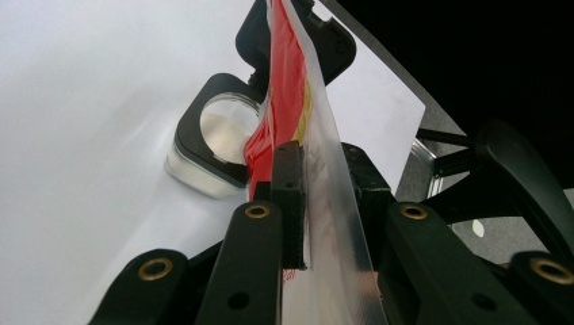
camera-to-spot at (14, 268) distance (centimetres) ... 20.2
closer to camera (the spot at (26, 103) vs the spot at (402, 102)) ... spot at (26, 103)
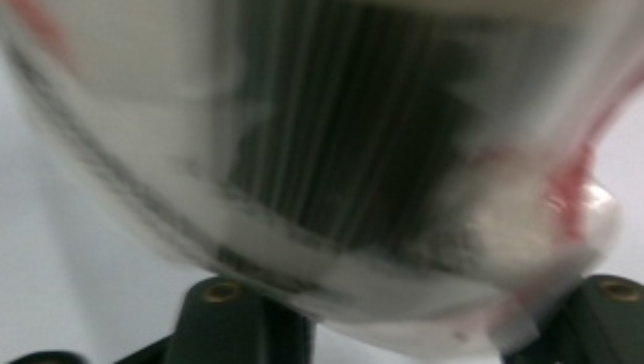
camera-to-spot at (3, 269) distance (centimetres) ... 16.8
closer to camera (the spot at (597, 143) vs the spot at (56, 154)) ... spot at (597, 143)
